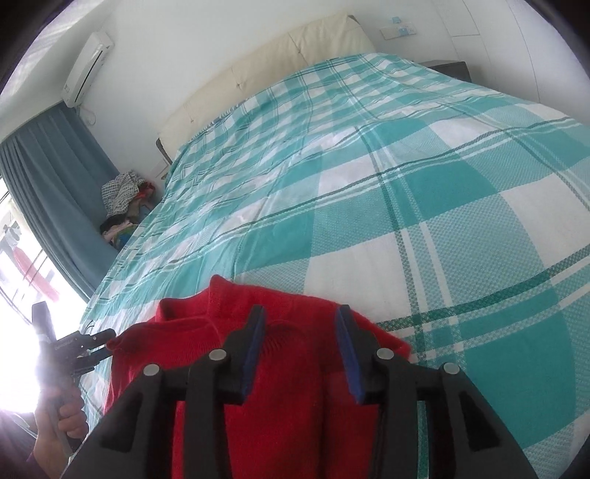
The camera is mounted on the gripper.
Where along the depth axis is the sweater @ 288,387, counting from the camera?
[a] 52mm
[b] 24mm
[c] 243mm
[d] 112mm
d
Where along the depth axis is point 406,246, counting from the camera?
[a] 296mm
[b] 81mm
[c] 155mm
c
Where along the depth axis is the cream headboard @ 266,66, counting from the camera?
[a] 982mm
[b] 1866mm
a
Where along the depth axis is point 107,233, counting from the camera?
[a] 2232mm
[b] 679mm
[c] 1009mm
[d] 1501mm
d
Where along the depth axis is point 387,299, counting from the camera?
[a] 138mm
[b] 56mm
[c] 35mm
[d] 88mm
a
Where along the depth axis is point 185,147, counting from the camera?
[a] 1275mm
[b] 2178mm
a
